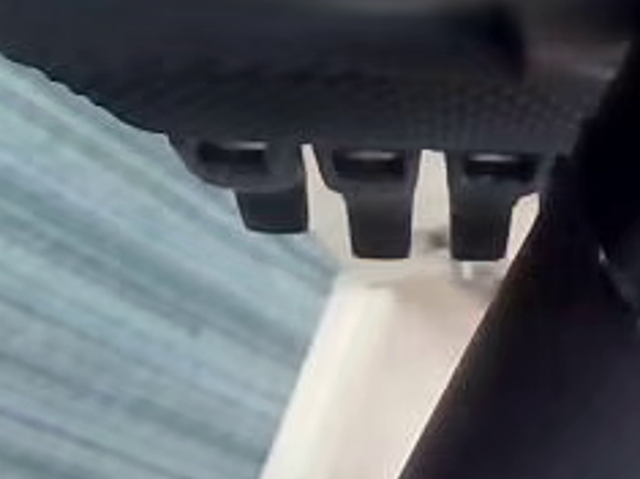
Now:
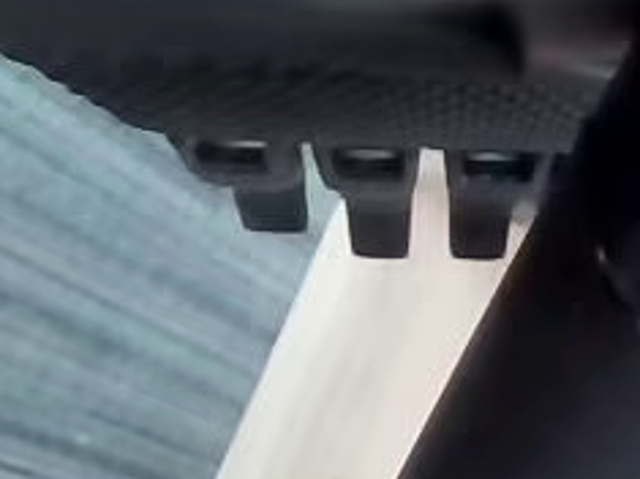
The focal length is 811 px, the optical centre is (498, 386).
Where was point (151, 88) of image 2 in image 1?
on the gripper
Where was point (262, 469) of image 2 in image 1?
out of view
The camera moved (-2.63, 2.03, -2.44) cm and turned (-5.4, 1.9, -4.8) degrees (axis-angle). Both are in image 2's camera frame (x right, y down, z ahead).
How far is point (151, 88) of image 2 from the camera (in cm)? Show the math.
Same point in image 1: it moves with the camera, so can't triangulate
Estimated depth ≈ 7.5 cm
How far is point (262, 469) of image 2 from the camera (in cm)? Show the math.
Same point in image 1: out of view, so can't triangulate
Estimated depth ≈ 61.4 cm
